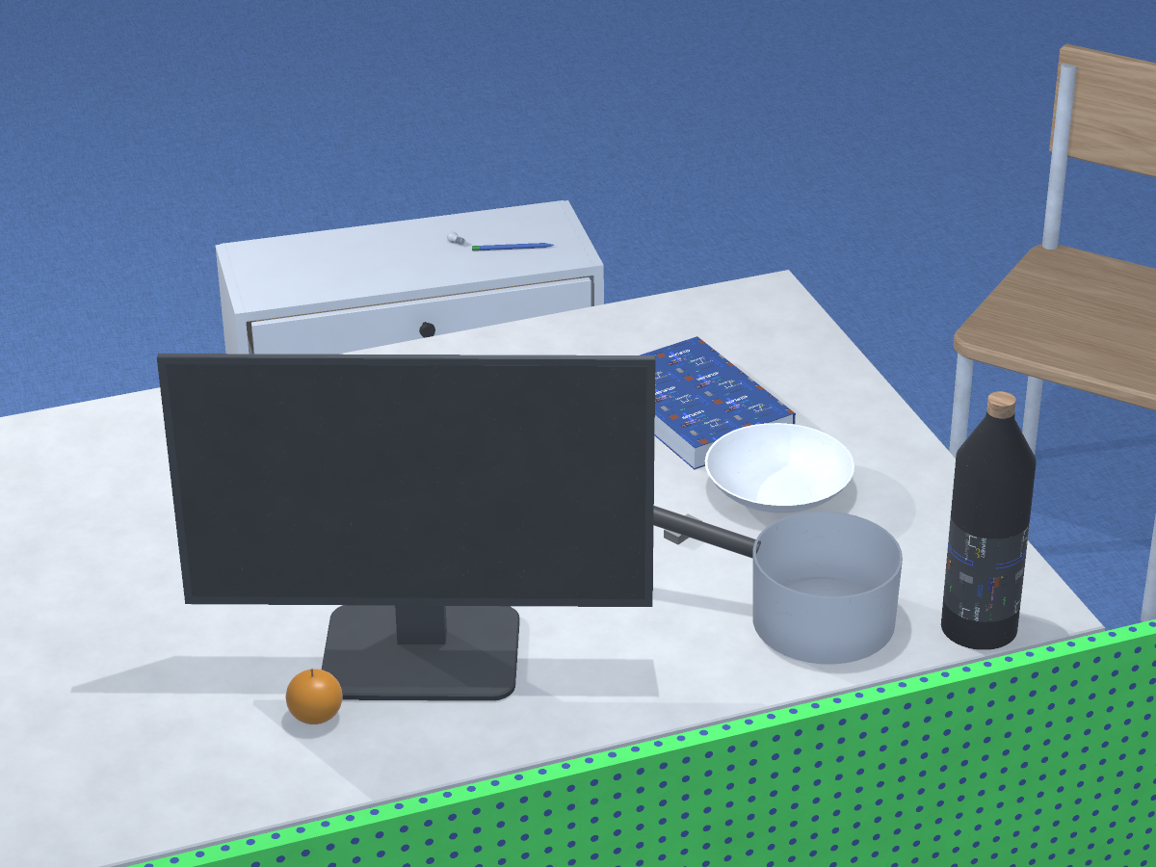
The photo places the book at x=706, y=400 at a depth of 3.25 metres.
From the lens, the monitor at x=413, y=500 is about 2.74 metres away.
Measured in 3D, the distance from the bowl at x=779, y=466 to the monitor at x=413, y=500 is 0.61 metres.
The distance from the camera to the bowl at x=779, y=466 comes out to 3.17 metres.
The pot at x=814, y=569 is at a depth of 2.97 metres.
Seen from the camera, the spot at pixel x=856, y=843 lies at a depth of 2.45 metres.
The spot at pixel x=951, y=624 lies at a distance from the book at x=706, y=400 of about 0.53 metres.
